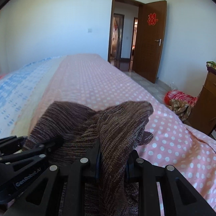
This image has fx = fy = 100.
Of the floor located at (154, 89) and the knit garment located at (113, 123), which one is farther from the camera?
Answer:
Between the floor located at (154, 89) and the knit garment located at (113, 123), the one that lies farther from the camera is the floor.
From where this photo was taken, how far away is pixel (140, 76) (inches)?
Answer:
The estimated depth of pixel (140, 76) from the camera is 94.1 inches.
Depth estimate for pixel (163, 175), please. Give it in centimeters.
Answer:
From the lens, pixel (163, 175) is about 5.4 centimeters away.
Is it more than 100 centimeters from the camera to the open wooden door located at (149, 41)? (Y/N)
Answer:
Y.
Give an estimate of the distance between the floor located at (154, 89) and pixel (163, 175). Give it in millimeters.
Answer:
The direct distance between the floor located at (154, 89) and pixel (163, 175) works out to 1991 millimeters.
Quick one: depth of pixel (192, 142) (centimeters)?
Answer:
The range from the camera to pixel (192, 142) is 17.7 centimeters.
